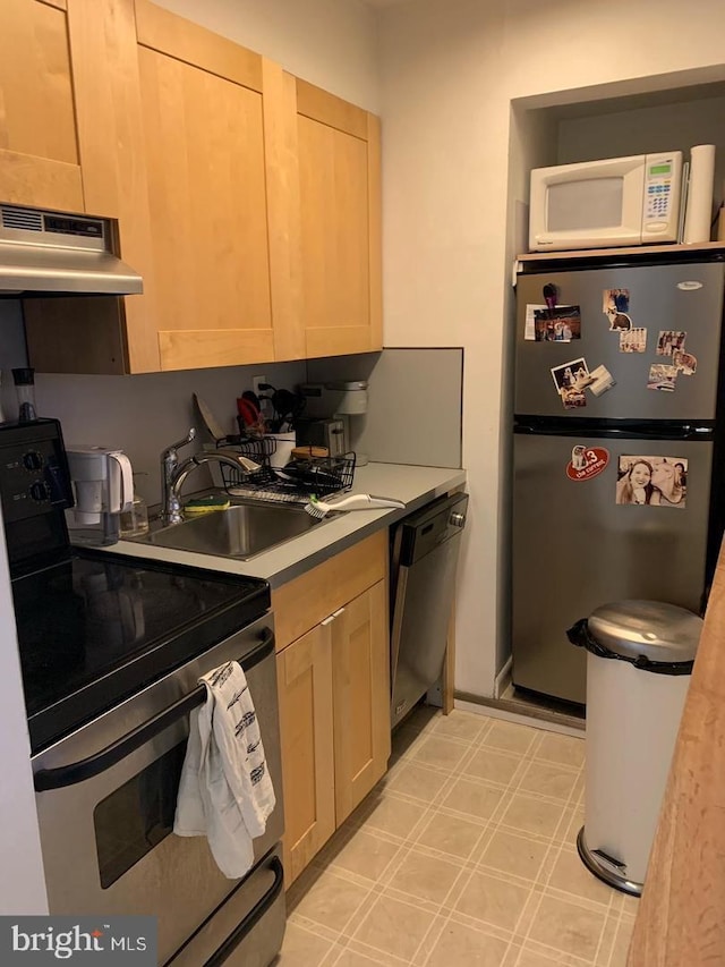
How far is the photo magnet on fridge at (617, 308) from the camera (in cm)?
228.5
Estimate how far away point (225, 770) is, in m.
1.303
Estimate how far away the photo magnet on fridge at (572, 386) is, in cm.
238.1
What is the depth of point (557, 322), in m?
2.379
